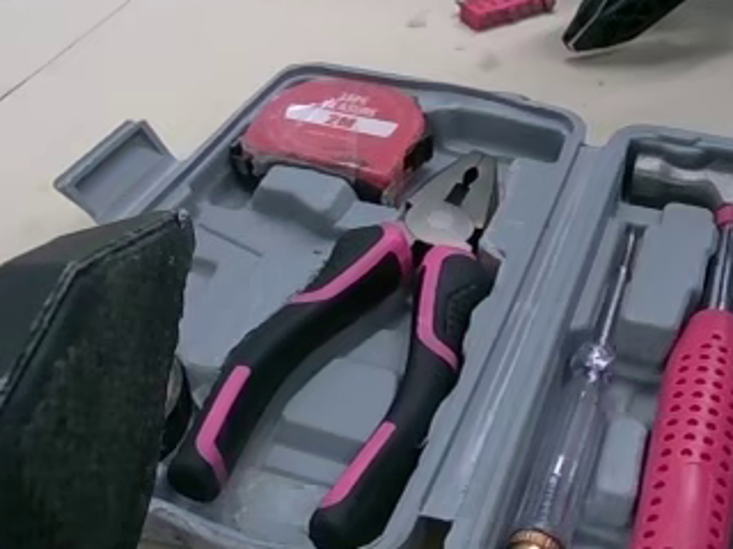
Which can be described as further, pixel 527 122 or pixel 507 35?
pixel 507 35

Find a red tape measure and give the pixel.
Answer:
[335,117]

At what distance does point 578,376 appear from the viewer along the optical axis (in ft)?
0.736

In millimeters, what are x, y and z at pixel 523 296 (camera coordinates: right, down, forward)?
(43, 6, 242)

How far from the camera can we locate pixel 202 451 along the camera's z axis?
0.208 m

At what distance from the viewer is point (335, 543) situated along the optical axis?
0.192 metres

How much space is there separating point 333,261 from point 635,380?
0.293ft

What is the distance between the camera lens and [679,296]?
0.240m

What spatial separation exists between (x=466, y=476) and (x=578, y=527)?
2.8cm

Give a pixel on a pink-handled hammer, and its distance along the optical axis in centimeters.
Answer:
(695,442), 20.0 centimeters

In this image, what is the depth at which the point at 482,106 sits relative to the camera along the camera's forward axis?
1.058ft

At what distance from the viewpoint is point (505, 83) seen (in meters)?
0.386

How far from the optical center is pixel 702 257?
0.253m

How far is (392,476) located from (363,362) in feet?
0.148

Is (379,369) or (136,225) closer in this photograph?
(136,225)

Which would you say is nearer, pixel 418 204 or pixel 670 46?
pixel 418 204

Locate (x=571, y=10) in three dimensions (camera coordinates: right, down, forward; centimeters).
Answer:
(10.1, -13.0, 43.5)

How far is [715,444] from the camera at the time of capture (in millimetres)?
199

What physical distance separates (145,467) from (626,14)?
35.0 centimetres
